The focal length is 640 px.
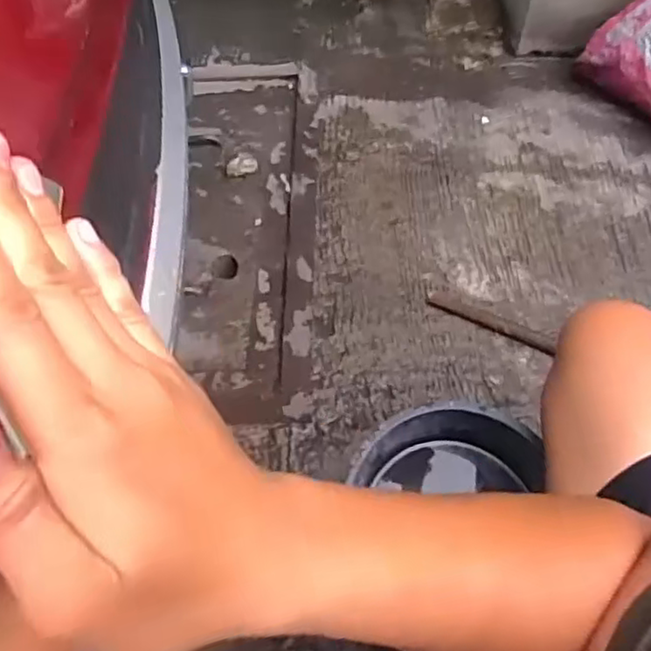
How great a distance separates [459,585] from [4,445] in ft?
0.611

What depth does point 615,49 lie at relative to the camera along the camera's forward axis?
3.934ft

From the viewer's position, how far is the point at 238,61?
1456 millimetres

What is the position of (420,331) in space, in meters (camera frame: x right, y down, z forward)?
(0.168, 0.006, 1.090)

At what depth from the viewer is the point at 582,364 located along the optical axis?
64.8cm

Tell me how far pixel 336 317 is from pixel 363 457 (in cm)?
38.2

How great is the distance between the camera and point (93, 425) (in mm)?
202

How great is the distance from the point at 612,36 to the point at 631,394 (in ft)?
3.042

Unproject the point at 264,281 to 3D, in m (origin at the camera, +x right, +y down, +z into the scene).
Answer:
(-0.105, -0.085, 1.176)

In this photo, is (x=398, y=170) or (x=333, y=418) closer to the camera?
(x=333, y=418)

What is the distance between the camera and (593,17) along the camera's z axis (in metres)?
1.276

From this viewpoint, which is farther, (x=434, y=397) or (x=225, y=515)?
(x=434, y=397)

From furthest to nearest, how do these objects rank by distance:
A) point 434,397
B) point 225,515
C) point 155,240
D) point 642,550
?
point 434,397, point 155,240, point 642,550, point 225,515

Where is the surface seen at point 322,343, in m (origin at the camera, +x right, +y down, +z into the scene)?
(0.000, 0.026, 1.100)

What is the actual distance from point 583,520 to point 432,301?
80.6 cm

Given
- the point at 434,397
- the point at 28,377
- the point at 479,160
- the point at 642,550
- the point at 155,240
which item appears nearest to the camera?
the point at 28,377

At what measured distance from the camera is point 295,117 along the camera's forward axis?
1.365m

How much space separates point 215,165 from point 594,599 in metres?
1.175

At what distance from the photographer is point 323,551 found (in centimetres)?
24.3

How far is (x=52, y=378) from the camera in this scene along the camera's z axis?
20.5 cm

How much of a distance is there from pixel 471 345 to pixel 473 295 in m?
0.095

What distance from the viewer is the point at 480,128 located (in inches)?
50.97

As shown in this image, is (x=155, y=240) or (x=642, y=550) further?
(x=155, y=240)
